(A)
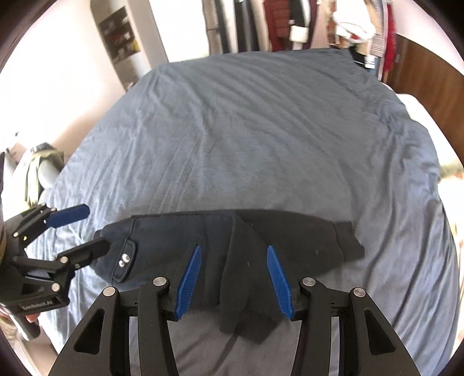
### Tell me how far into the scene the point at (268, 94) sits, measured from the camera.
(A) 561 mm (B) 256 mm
A

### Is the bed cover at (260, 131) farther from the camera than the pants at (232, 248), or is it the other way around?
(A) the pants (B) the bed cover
B

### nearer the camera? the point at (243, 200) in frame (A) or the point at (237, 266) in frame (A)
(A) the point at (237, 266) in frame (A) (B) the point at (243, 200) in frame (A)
A

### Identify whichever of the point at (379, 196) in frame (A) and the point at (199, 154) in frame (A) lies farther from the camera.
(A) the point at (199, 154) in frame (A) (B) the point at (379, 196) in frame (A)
A

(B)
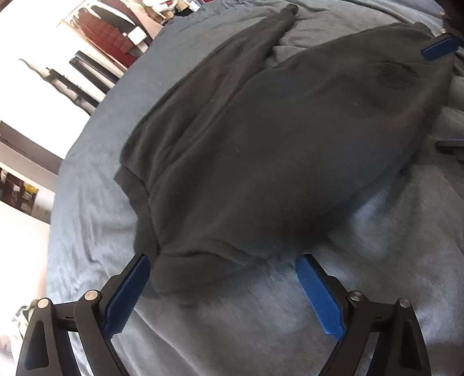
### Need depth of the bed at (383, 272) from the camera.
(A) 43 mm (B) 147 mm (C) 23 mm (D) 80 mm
D

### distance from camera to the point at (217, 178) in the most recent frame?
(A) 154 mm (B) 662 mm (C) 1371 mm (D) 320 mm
A

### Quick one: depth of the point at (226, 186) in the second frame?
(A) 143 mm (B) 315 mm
A

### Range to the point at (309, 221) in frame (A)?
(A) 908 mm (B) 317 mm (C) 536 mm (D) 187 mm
B

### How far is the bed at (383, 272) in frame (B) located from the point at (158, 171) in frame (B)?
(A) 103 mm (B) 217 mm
B

